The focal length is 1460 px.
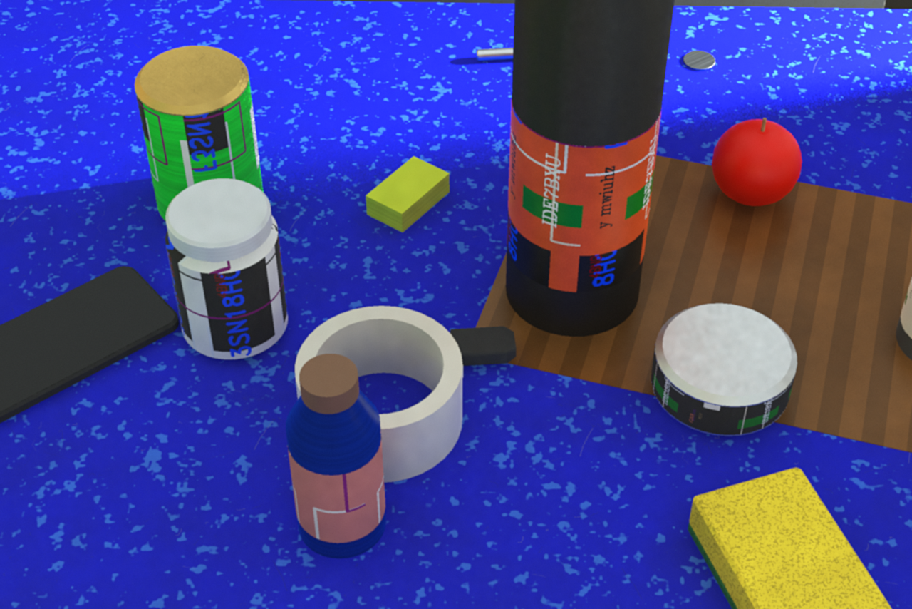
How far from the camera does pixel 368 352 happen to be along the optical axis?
90.1cm

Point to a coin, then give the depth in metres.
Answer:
(699, 60), 1.146 metres

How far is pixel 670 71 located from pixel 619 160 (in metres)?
0.325

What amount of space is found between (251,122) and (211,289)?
0.151 m

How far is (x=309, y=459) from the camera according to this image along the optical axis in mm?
759

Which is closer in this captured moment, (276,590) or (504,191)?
(276,590)

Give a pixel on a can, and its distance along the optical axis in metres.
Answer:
(197, 120), 0.933 metres

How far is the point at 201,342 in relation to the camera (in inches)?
35.86

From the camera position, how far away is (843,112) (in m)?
1.103

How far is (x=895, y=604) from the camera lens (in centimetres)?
79.4

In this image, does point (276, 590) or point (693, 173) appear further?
point (693, 173)

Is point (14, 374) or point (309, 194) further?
point (309, 194)

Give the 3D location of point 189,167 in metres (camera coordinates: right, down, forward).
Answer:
(-0.174, -0.090, 0.959)

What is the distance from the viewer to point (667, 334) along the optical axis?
2.918 ft

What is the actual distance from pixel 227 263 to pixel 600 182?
224 millimetres

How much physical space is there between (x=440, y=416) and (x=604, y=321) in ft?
0.493

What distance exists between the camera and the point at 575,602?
0.795m

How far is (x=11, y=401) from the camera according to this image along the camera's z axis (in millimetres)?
888

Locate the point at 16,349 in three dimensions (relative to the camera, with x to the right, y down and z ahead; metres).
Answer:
(-0.276, 0.028, 0.919)
